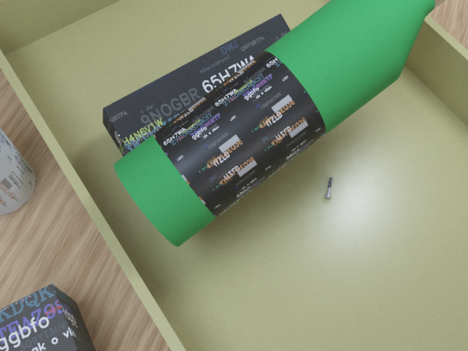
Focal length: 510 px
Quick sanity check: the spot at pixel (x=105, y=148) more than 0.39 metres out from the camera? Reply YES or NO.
YES
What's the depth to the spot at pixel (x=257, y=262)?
0.490 metres
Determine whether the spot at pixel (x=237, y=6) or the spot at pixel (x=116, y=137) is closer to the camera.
The spot at pixel (x=116, y=137)
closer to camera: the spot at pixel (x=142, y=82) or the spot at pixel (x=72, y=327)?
The spot at pixel (x=72, y=327)
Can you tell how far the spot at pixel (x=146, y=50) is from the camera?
0.601 metres
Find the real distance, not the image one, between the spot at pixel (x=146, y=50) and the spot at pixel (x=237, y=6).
0.129 metres
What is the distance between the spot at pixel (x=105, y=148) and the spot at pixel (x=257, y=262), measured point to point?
0.204 metres
